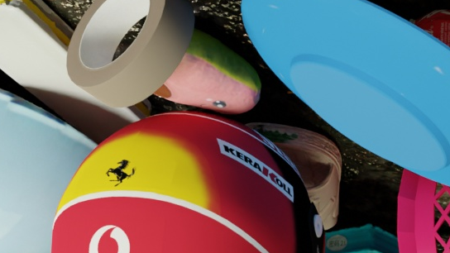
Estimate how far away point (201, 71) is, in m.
0.56
